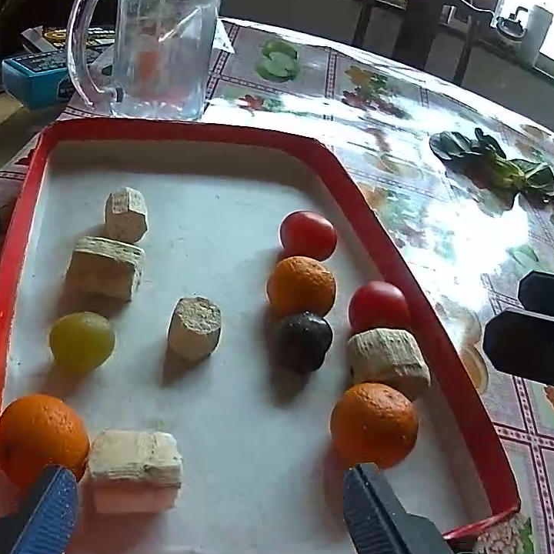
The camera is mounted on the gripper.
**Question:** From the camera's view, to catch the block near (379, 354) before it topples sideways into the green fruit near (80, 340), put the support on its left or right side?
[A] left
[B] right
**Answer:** [A] left

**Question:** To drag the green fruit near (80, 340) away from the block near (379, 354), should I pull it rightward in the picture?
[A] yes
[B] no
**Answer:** [B] no

